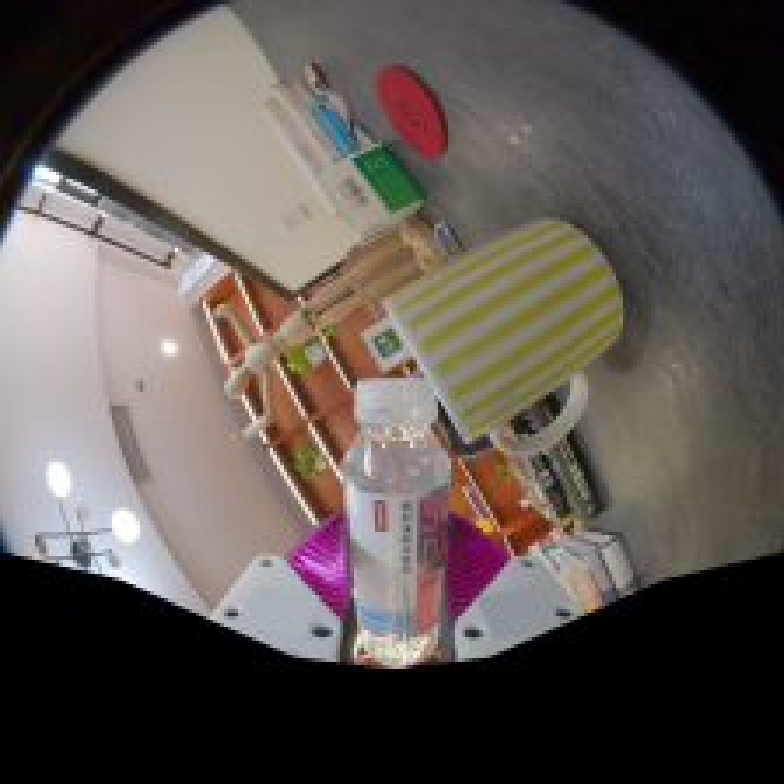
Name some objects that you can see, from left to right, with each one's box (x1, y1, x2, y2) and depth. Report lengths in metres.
1. orange shelf: [203, 273, 553, 553], 2.475 m
2. wooden mannequin figure: [214, 217, 448, 441], 0.342 m
3. green potted plant: [287, 326, 336, 374], 2.257 m
4. green potted plant: [294, 444, 326, 480], 2.327 m
5. green and white box: [318, 147, 424, 242], 0.246 m
6. green and white box: [360, 318, 413, 371], 0.337 m
7. yellow striped mug: [382, 217, 623, 455], 0.101 m
8. black book: [511, 396, 602, 522], 0.246 m
9. black book: [525, 455, 574, 532], 0.286 m

